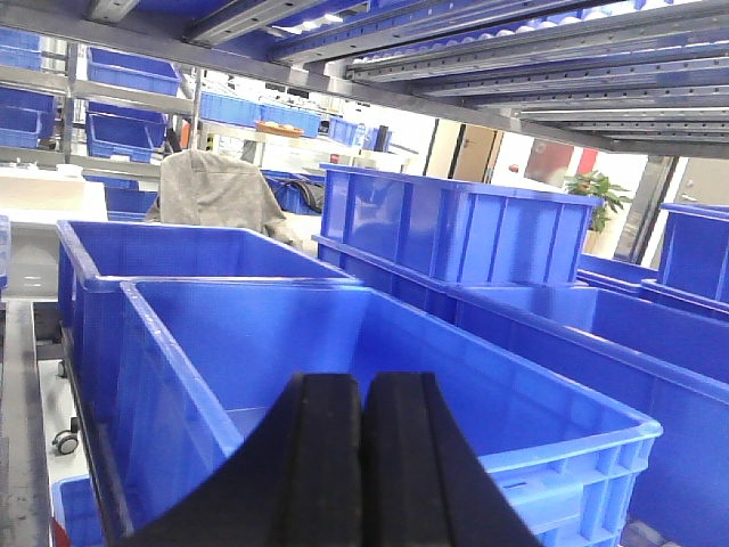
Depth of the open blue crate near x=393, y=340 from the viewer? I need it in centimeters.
66.4 cm.
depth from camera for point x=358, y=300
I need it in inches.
28.3 in.
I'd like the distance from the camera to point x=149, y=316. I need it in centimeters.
47.4 cm.
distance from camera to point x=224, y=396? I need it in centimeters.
66.7 cm.
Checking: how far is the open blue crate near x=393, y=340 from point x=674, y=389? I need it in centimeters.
28.7 cm.
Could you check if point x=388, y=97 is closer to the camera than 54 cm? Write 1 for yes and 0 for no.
0
